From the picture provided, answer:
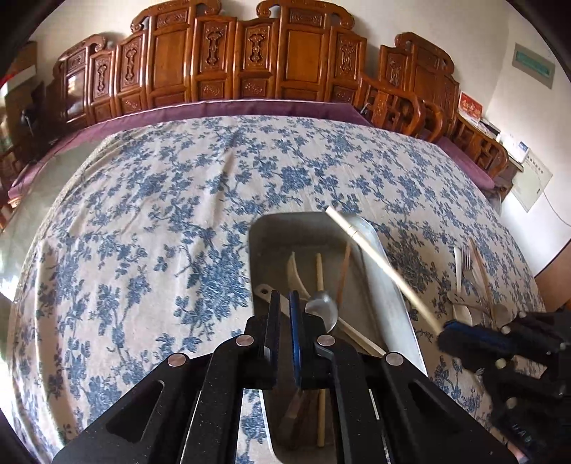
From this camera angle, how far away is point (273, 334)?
0.082 meters

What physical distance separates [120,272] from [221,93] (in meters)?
1.085

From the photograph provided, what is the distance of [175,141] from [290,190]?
0.281 metres

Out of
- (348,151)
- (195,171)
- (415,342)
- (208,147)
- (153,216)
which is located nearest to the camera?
(415,342)

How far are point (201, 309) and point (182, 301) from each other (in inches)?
0.84

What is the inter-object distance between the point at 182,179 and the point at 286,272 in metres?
0.222

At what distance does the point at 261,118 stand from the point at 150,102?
887 mm

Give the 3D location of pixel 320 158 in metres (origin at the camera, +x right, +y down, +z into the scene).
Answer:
(0.064, -0.155, 0.379)

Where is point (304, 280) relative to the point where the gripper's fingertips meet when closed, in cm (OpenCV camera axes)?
(2.0, 0.3, 8.9)

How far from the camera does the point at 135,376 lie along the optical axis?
13.7 centimetres

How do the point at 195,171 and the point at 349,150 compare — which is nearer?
the point at 195,171

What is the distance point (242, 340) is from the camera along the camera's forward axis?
7.6 centimetres

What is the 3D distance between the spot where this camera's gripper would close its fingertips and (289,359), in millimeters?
78

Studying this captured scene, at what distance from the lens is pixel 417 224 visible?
299 millimetres

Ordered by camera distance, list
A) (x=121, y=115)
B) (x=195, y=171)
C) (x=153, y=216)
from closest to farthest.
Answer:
(x=153, y=216)
(x=195, y=171)
(x=121, y=115)

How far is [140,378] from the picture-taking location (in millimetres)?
138

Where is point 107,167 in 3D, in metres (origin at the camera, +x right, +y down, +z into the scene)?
(-0.361, -0.154, 0.319)

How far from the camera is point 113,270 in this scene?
0.198 metres

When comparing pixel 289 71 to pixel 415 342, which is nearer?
pixel 415 342

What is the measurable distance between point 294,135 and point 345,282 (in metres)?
0.346

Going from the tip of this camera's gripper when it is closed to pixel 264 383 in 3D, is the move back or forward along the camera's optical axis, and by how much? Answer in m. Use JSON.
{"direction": "back", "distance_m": 0.067}

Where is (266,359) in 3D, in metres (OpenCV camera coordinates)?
(-0.007, 0.042, 0.071)

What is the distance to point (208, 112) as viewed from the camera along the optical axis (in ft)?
2.541

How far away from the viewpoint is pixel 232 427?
0.040 metres

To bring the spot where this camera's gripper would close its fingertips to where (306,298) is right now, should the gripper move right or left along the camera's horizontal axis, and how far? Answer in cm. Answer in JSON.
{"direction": "right", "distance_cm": 2.1}

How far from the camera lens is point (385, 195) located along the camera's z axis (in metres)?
0.335

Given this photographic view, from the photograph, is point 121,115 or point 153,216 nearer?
point 153,216
